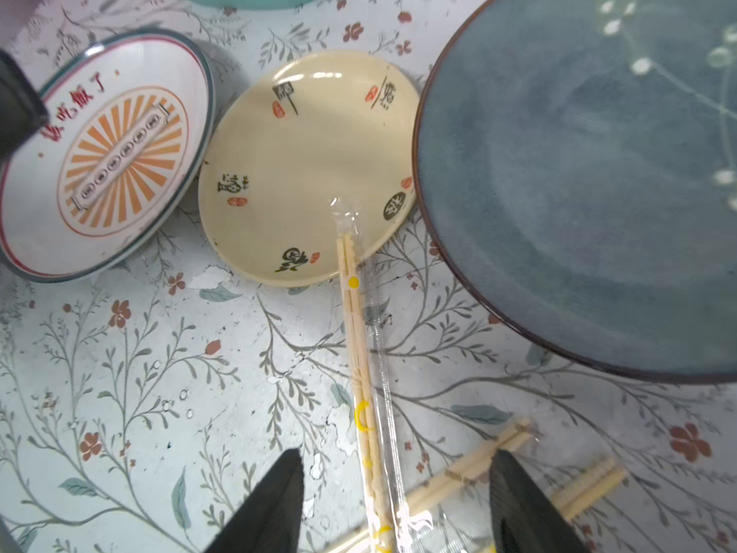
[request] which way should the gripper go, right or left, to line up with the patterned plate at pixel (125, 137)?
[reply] Left.
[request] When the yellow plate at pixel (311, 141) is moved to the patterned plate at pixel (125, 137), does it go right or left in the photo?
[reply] Left.
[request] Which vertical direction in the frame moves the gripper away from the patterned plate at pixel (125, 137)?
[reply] Down.
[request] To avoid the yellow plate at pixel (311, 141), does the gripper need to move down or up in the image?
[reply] Down.
